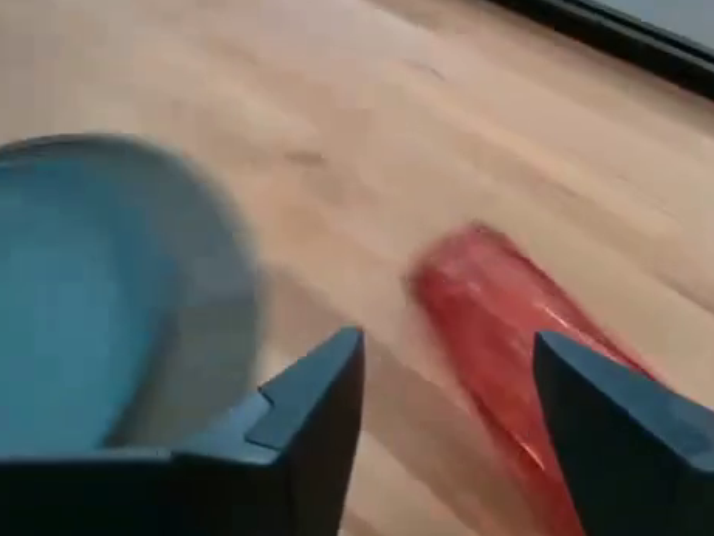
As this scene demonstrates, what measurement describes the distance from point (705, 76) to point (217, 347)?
369mm

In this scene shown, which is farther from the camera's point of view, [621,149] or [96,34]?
[96,34]

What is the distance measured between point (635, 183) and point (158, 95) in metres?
0.372

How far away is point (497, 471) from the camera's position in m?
0.256

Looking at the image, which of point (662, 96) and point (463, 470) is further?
point (662, 96)

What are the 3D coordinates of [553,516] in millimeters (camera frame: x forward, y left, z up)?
(241, -98, -124)

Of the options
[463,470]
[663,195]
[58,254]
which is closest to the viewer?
[463,470]

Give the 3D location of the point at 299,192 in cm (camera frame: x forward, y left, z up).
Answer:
(35.7, 3.9, 5.2)

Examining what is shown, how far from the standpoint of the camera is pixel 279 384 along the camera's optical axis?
0.077 meters

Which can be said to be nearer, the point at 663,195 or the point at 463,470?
the point at 463,470

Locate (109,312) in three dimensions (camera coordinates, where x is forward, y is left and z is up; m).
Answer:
(0.335, 0.156, -0.028)

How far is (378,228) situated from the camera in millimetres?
332

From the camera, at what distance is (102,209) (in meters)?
0.373

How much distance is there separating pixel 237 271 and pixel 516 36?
0.277 metres

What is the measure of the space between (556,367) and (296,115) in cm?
33.8

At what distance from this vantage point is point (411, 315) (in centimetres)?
30.2

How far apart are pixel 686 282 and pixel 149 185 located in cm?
36.4

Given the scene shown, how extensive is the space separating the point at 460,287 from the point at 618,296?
9.3cm

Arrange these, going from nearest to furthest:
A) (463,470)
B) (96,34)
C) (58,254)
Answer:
(463,470) < (58,254) < (96,34)

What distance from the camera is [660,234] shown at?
29.2cm

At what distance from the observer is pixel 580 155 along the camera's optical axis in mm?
327

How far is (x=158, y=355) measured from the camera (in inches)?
12.43

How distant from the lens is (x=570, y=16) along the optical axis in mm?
362
